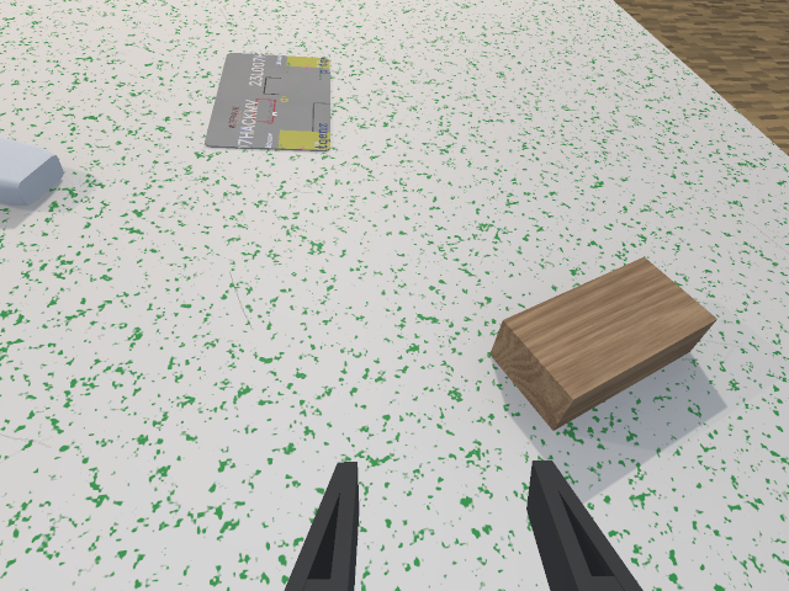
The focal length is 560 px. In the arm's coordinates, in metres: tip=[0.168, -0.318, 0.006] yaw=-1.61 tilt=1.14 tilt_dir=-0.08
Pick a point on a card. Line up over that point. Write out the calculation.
Card: at (271, 104)
Spot straight below the gripper: (416, 555)
Error right in the picture ≈ -0.062 m
Error up in the picture ≈ 0.203 m
Picture right, in the arm's axes = (cos(yaw), sin(yaw)) = (cos(-1.61), sin(-1.61)) = (-0.039, -0.999)
Picture up, in the arm's axes = (-sin(yaw), cos(yaw)) = (0.999, -0.039)
Move = error right × picture right + error up × picture up = -0.062 × (-0.039, -0.999) + 0.203 × (0.999, -0.039) = (0.205, 0.054) m
New position = tip + move = (0.168, -0.318) + (0.205, 0.054) = (0.373, -0.264) m
Length of the move = √(0.205² + 0.054²) = 0.212 m
Lined up to begin with (within 0.02 m)? 0.212 ≥ 0.02, so no
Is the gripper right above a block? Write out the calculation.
Block: at (598, 340)
Spot straight below the gripper: (416, 555)
Error right in the picture ≈ 0.055 m
Error up in the picture ≈ 0.056 m
Picture right, in the arm's axes = (cos(yaw), sin(yaw)) = (cos(-1.61), sin(-1.61)) = (-0.039, -0.999)
Picture up, in the arm's axes = (-sin(yaw), cos(yaw)) = (0.999, -0.039)
Move = error right × picture right + error up × picture up = 0.055 × (-0.039, -0.999) + 0.056 × (0.999, -0.039) = (0.054, -0.057) m
New position = tip + move = (0.168, -0.318) + (0.054, -0.057) = (0.222, -0.375) m
Length of the move = √(0.054² + (-0.057)²) = 0.079 m
Lined up (within 0.02 m)? 0.079 ≥ 0.02, so no
